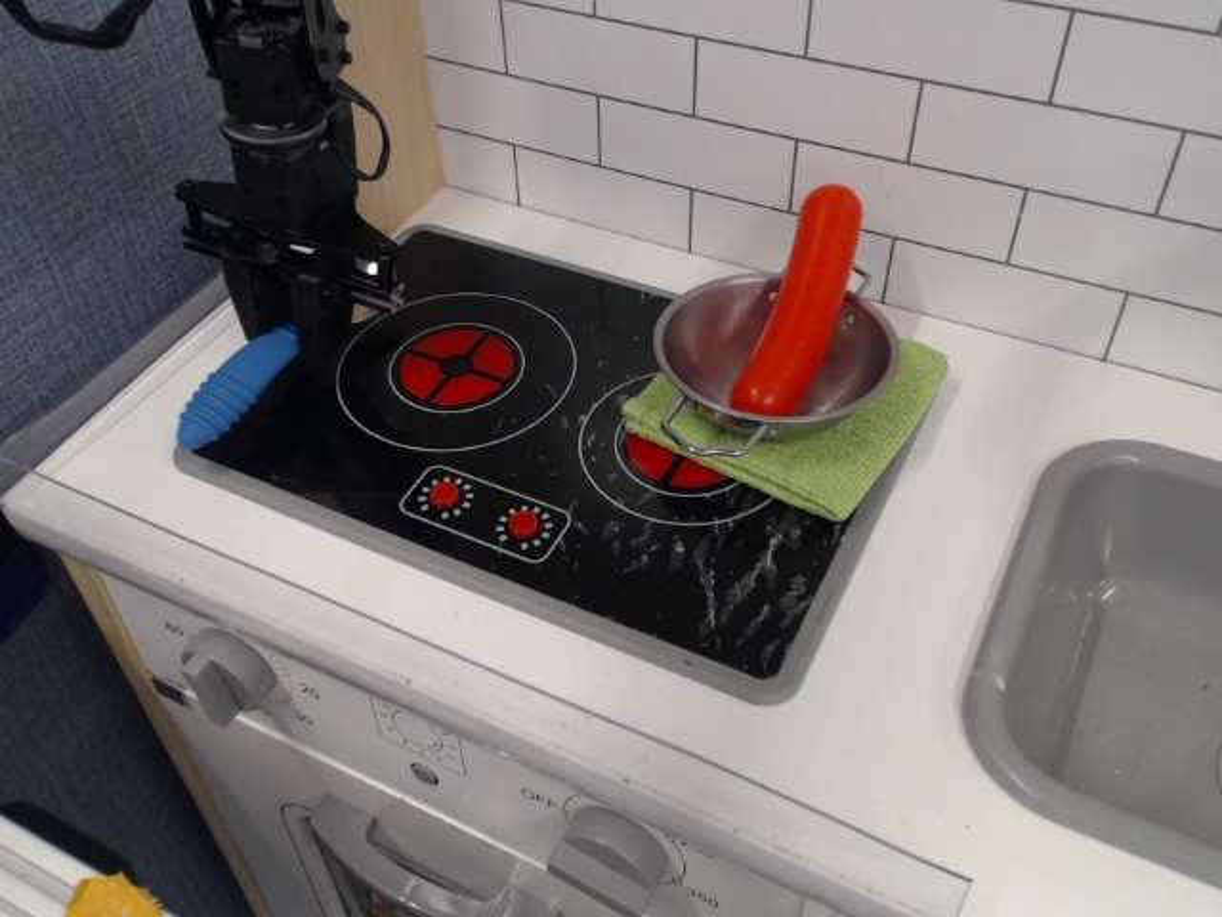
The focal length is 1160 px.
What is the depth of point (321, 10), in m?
0.419
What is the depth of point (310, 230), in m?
0.464
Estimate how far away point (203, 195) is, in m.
0.477
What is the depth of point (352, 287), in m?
0.474
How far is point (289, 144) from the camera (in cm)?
43.0
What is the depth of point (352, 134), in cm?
47.1
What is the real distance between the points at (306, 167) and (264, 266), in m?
0.057
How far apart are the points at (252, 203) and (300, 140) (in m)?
0.040
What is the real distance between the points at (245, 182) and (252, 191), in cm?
0.4
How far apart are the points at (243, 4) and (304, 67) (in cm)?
3.3
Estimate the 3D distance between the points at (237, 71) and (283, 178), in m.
0.042
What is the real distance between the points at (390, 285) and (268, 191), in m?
0.058
